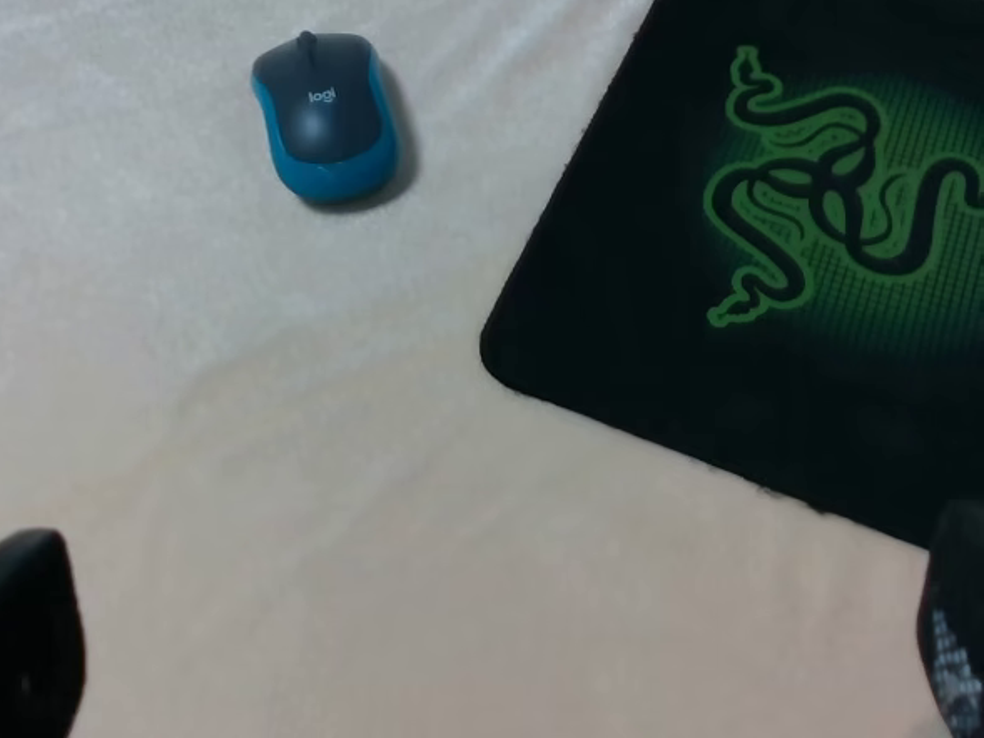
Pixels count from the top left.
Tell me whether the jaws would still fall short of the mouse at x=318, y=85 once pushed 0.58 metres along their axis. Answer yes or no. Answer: No.
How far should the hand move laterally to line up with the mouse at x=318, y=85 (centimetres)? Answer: 5.9 centimetres left.
